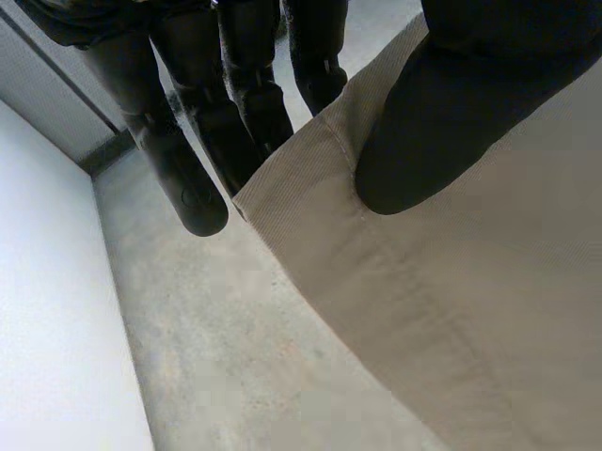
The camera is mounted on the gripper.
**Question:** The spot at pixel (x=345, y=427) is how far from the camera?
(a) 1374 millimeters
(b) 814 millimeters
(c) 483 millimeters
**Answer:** c

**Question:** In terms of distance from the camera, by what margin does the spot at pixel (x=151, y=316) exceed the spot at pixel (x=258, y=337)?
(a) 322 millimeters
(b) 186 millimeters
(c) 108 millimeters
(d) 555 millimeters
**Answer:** c

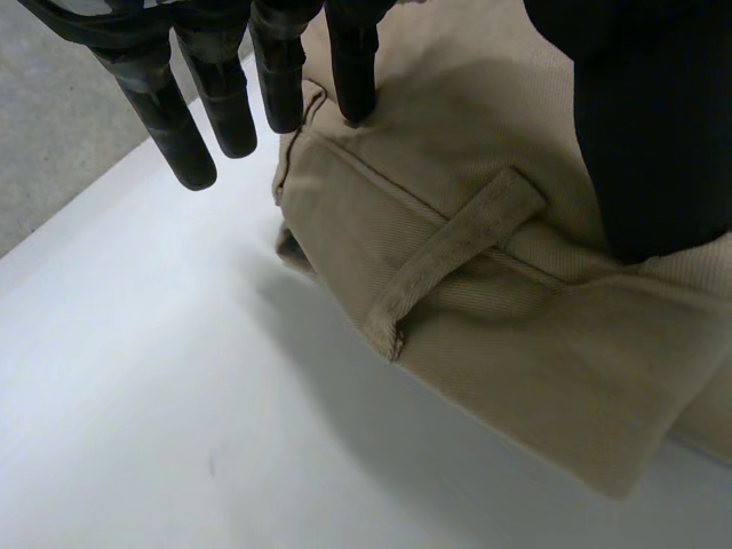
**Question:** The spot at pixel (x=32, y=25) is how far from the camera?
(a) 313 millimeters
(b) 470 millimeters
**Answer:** b

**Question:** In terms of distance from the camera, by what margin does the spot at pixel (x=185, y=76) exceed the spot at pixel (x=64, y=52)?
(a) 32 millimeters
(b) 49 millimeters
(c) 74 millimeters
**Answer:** c

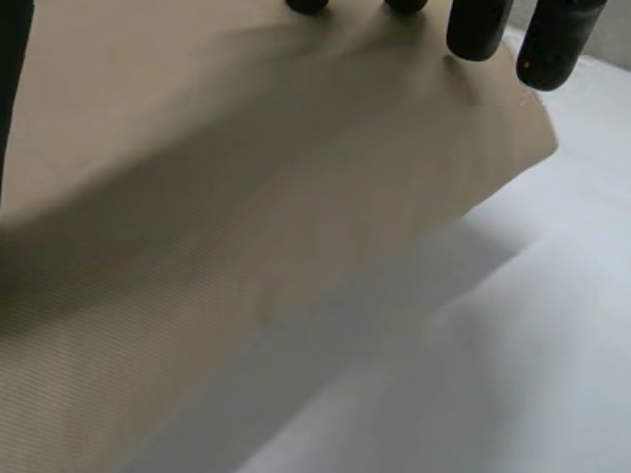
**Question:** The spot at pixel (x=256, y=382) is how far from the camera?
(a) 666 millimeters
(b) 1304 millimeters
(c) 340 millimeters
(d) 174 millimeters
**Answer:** d

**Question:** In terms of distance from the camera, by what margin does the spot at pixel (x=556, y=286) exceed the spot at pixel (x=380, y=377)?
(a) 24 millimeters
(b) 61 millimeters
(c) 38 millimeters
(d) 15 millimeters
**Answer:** b

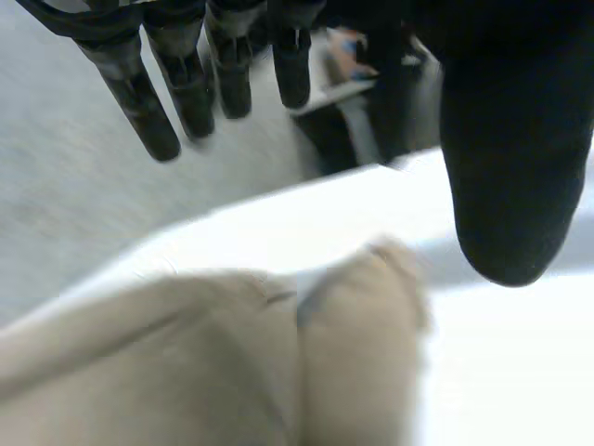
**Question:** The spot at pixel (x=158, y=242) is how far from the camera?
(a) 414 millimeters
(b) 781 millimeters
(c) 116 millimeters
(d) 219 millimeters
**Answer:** b

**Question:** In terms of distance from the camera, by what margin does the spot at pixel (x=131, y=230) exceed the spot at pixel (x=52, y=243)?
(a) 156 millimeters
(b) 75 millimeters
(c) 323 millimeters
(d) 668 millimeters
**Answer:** a

